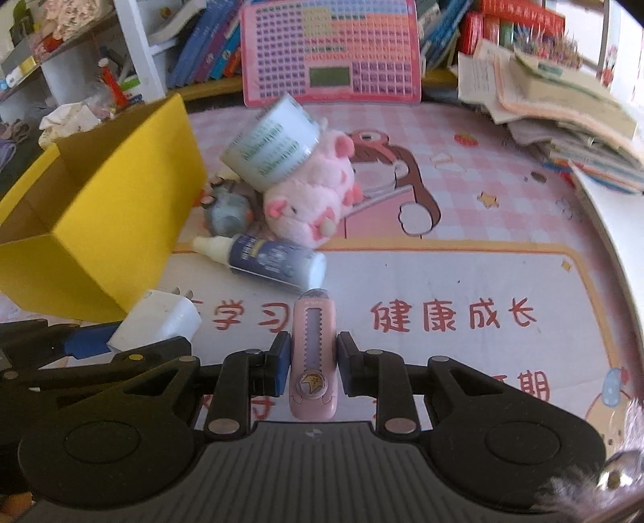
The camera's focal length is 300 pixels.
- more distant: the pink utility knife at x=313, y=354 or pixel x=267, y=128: Pixel x=267, y=128
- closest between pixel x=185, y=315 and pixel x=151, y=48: Pixel x=185, y=315
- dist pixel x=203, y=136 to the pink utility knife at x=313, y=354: 43.8 cm
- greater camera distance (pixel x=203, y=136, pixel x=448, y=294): Pixel x=203, y=136
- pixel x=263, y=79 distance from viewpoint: 45.8 cm
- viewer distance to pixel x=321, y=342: 13.8 cm
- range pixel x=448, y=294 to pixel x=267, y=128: 18.7 cm
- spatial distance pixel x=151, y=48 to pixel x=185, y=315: 60.6 cm
